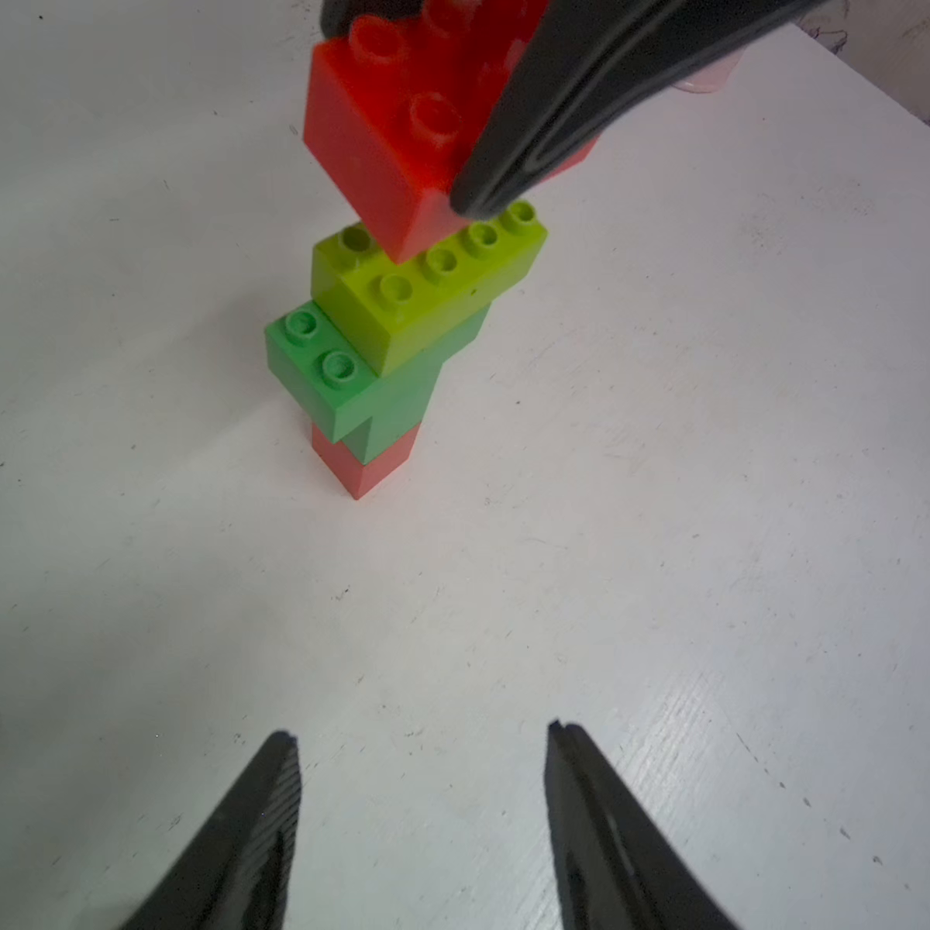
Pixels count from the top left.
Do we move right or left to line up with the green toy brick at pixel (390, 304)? Left, as far as I can tell.
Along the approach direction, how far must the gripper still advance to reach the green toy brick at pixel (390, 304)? 6.7 centimetres or so.
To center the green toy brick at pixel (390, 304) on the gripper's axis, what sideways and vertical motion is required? Shift 1.0 centimetres to the left and 6.2 centimetres up.
